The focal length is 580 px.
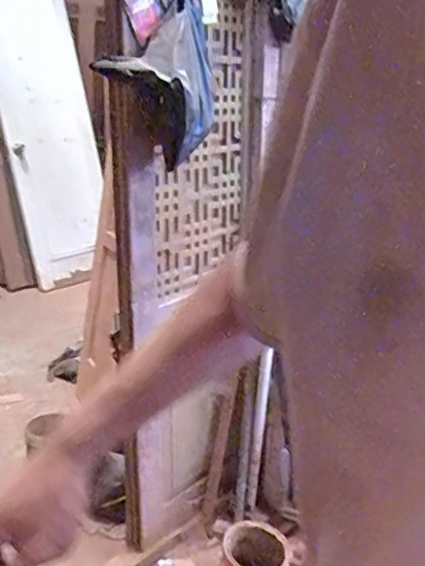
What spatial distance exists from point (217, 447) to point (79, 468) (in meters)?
1.487

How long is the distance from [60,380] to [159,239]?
158.7cm

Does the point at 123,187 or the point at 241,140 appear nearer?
the point at 123,187

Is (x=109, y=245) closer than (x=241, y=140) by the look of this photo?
No

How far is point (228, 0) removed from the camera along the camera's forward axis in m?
1.507

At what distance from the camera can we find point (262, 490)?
183.1cm

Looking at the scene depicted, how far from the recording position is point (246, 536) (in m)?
1.659

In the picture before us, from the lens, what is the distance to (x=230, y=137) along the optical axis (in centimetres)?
162.1

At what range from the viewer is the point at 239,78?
1607 millimetres

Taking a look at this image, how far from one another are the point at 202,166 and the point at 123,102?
349 millimetres

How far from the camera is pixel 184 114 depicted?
1.291 meters

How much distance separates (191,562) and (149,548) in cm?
12.6

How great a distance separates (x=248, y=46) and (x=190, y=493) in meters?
1.321

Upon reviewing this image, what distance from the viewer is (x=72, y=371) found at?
2.886 meters

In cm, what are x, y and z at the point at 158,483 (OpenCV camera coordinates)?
(-15.9, 58.2, 171.6)

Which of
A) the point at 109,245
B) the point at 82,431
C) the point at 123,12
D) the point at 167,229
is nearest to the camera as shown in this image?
the point at 82,431

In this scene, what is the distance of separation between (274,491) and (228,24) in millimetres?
1378

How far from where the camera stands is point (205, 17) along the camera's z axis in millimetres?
1428

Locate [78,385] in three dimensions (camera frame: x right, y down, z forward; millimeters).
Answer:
(-645, 491, 2801)

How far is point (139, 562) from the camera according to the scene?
1686 mm

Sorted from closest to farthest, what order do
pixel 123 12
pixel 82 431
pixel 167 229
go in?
pixel 82 431, pixel 123 12, pixel 167 229

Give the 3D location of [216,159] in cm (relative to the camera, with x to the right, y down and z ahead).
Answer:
(1.1, -34.2, 160.2)

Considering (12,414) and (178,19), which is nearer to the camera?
(178,19)
